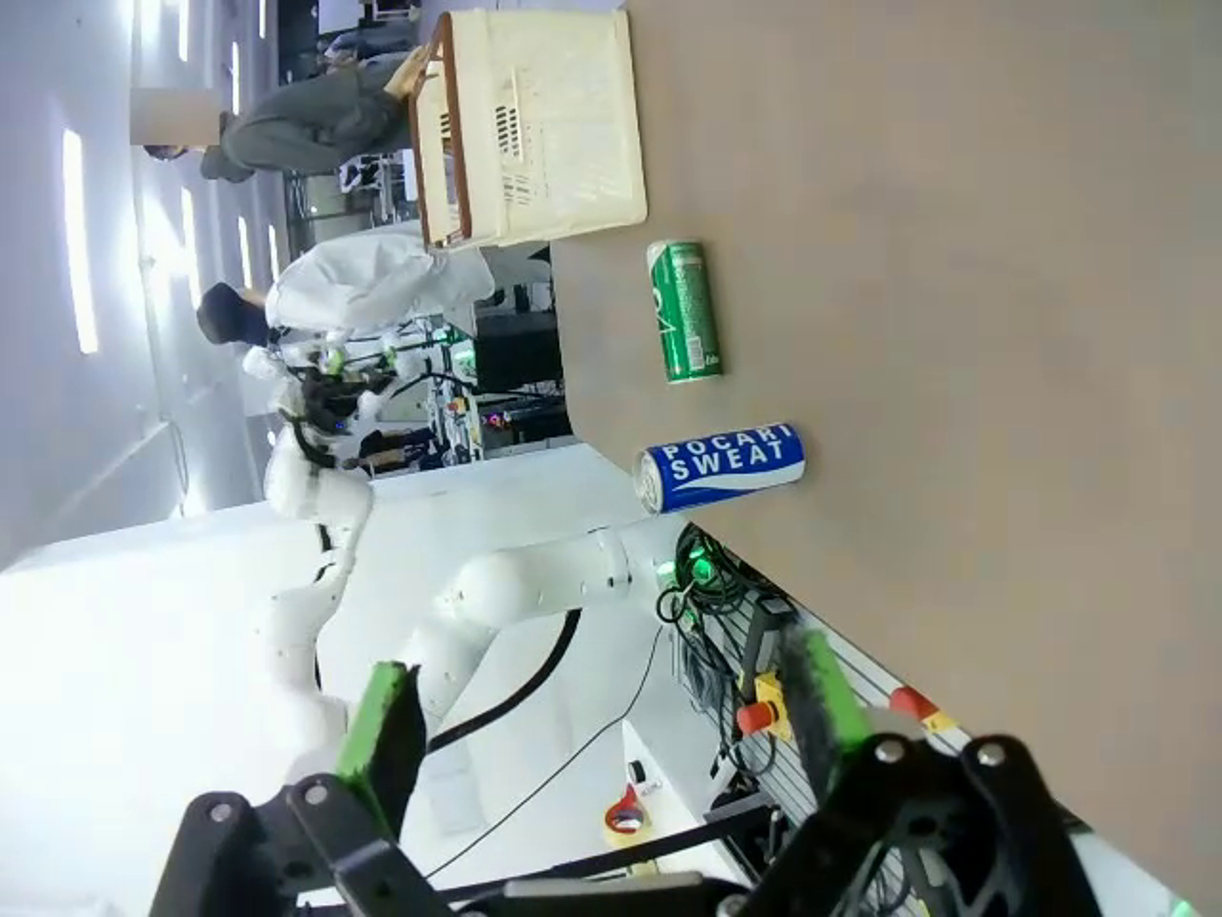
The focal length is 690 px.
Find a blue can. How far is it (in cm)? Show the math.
Position in the image: (724, 465)
Edge pixels: (636, 484), (804, 451)
Apparent span = sqrt((804 - 636)**2 + (484 - 451)**2) = 171 px
Actual span ~ 13.8 cm
Distance = focal length * actual span / apparent span = 690 * 13.8 / 171 = 55.7 cm
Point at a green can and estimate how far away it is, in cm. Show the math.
Position in the image: (686, 312)
Edge pixels: (673, 241), (695, 379)
Apparent span = sqrt((695 - 673)**2 + (379 - 241)**2) = 140 px
Actual span ~ 12.9 cm
Distance = focal length * actual span / apparent span = 690 * 12.9 / 140 = 63.6 cm
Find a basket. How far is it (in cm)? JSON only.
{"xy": [545, 125], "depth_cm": 64.5}
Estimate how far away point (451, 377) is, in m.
2.96
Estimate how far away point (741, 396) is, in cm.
61.6
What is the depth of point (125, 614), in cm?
167.4
